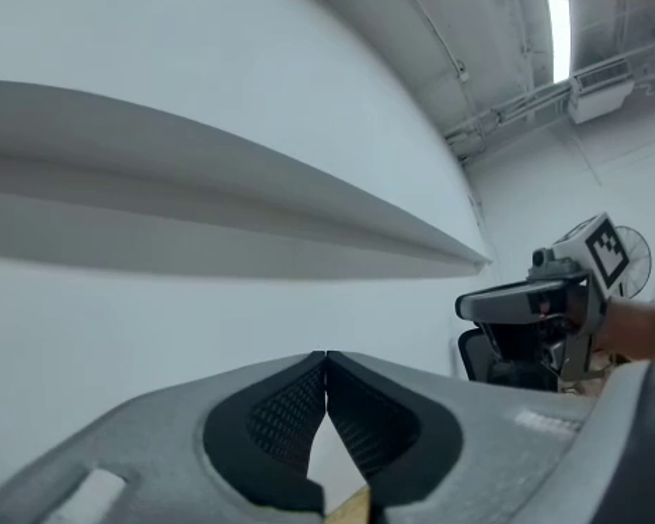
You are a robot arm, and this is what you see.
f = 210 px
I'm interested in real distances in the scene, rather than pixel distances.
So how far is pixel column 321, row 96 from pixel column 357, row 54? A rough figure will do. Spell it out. Seventy-nine centimetres.
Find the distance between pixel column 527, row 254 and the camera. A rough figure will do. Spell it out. Two hundred three centimetres.
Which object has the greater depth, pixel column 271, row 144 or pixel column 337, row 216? Pixel column 337, row 216.
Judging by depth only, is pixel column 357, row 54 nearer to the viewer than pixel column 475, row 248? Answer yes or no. Yes.
